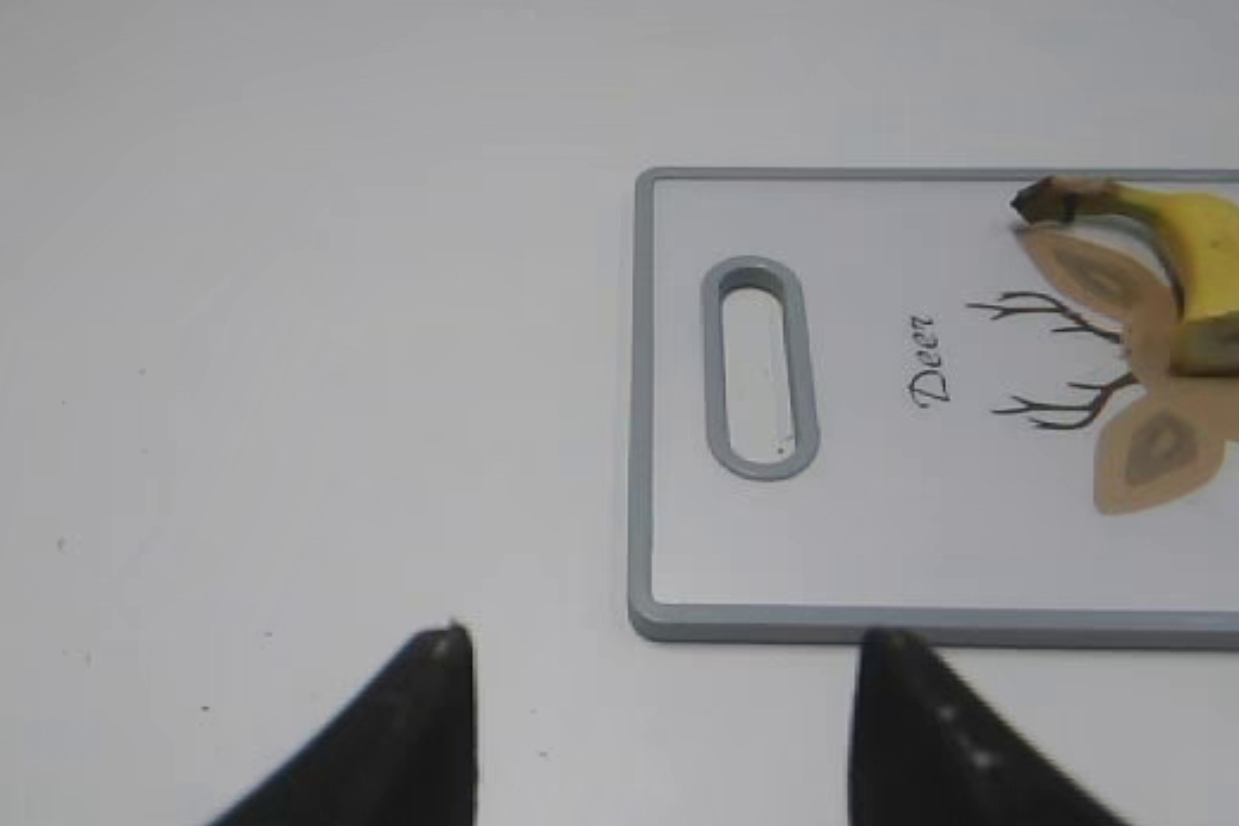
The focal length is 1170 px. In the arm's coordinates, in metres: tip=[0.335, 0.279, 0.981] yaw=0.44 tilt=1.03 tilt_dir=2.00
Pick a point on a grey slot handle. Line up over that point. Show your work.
Grey slot handle: pixel (755, 364)
Where the gripper would land: below the picture
Offset right in the picture ≈ 0.045 m
Offset up in the picture ≈ 0.241 m
Picture right, in the arm's axes = (cos(yaw), sin(yaw)) = (cos(0.44), sin(0.44)) = (0.905, 0.426)
Picture up, in the arm's axes = (-sin(yaw), cos(yaw)) = (-0.426, 0.905)
Move = offset right × picture right + offset up × picture up = 0.045 × (0.905, 0.426) + 0.241 × (-0.426, 0.905) = (-0.062, 0.237) m
New position = tip + move = (0.335, 0.279) + (-0.062, 0.237) = (0.273, 0.516) m
Length of the move = √((-0.062)² + 0.237²) = 0.245 m
Lined up before the move (within 0.02 m)? 0.245 ≥ 0.02, so no
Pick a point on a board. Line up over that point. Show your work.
Board: pixel (827, 562)
Where the gripper would land: below the picture
Offset right in the picture ≈ 0.064 m
Offset up in the picture ≈ 0.151 m
Picture right, in the arm's axes = (cos(yaw), sin(yaw)) = (cos(0.44), sin(0.44)) = (0.905, 0.426)
Picture up, in the arm's axes = (-sin(yaw), cos(yaw)) = (-0.426, 0.905)
Move = offset right × picture right + offset up × picture up = 0.064 × (0.905, 0.426) + 0.151 × (-0.426, 0.905) = (-0.006, 0.164) m
New position = tip + move = (0.335, 0.279) + (-0.006, 0.164) = (0.329, 0.443) m
Length of the move = √((-0.006)² + 0.164²) = 0.164 m
Lined up before the move (within 0.02 m)? 0.164 ≥ 0.02, so no
